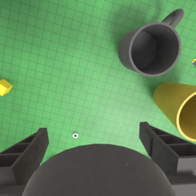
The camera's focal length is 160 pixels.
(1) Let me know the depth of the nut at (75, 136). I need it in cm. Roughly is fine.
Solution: 33
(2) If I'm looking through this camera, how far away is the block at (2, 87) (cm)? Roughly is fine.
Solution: 27
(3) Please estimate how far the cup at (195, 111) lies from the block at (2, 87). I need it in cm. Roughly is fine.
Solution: 33
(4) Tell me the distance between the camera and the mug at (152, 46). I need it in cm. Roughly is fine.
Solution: 29
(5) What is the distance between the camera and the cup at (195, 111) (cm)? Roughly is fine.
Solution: 28
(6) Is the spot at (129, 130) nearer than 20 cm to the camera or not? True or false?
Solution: false
